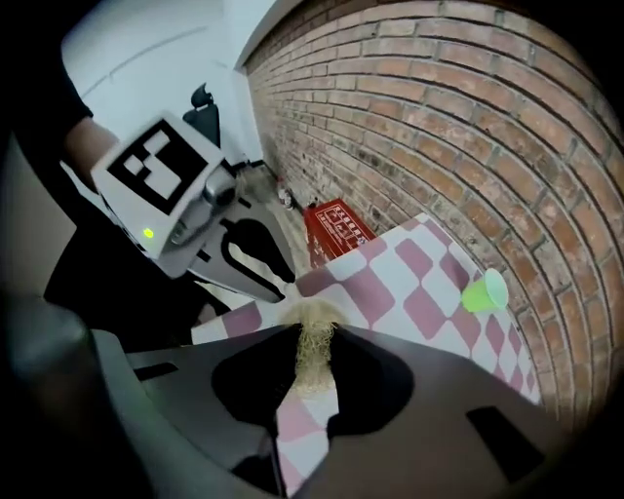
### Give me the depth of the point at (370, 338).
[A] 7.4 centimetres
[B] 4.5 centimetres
A

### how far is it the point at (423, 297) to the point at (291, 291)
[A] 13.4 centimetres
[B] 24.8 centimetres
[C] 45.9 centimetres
B

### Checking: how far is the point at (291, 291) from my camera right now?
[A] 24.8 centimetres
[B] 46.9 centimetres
A

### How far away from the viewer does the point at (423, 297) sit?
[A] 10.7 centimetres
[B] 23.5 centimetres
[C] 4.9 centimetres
B

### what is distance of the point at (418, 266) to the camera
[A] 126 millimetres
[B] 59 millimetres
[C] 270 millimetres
C

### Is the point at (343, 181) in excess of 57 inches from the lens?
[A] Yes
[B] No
B

